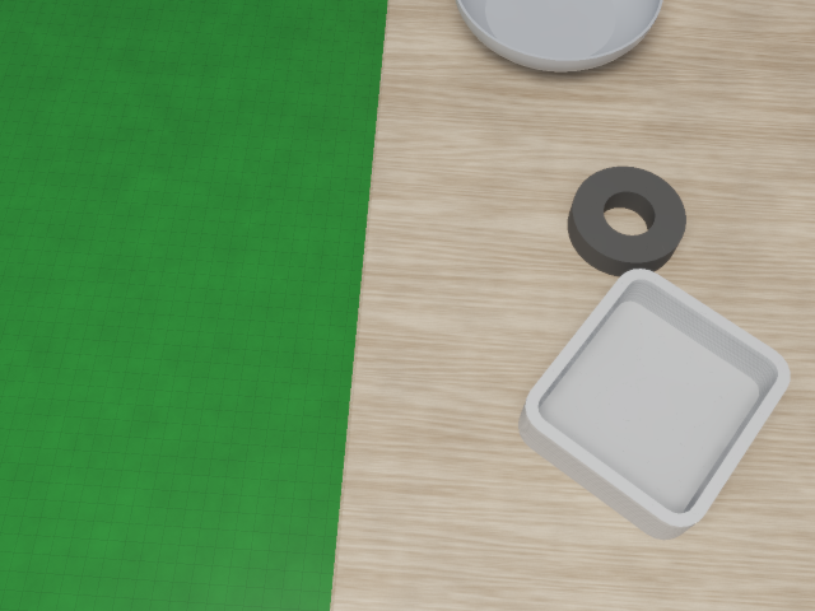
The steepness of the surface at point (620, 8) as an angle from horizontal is 31 deg.
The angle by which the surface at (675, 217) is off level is 0 deg.
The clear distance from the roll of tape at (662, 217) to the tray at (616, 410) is 1 centimetre.
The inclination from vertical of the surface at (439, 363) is 90 deg.
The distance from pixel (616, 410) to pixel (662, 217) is 13 centimetres.
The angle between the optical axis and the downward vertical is 26 deg.
